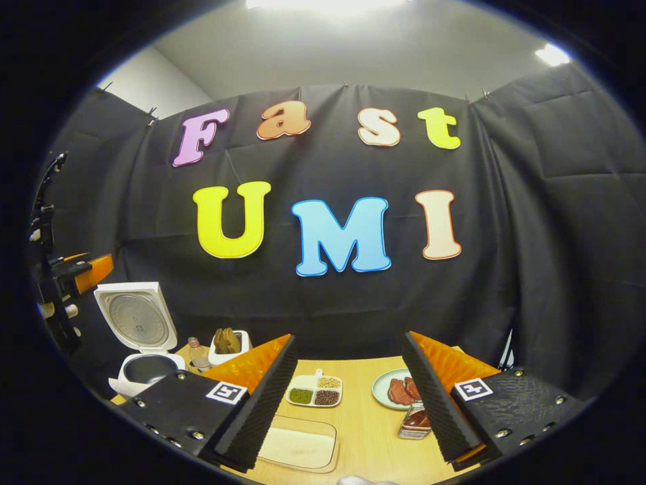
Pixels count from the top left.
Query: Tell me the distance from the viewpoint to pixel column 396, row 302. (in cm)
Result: 75.0 centimetres
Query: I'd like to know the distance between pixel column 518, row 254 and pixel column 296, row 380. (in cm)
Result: 97.7 centimetres
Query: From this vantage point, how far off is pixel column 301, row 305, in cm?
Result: 75.9 centimetres
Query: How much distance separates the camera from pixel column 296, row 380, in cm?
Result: 53.7 centimetres
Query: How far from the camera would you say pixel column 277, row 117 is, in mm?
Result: 789 millimetres
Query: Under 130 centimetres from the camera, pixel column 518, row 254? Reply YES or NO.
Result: YES
